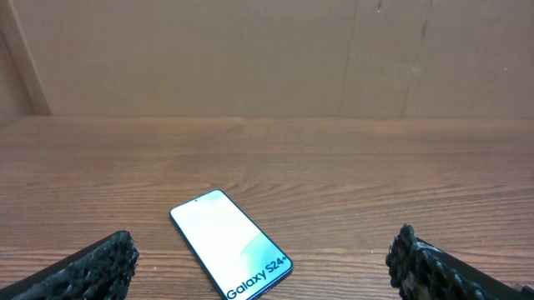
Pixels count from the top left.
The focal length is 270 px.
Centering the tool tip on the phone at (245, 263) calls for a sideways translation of 22 millimeters to the left.
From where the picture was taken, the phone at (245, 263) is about 271 millimeters away.
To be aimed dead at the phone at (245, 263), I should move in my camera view down.
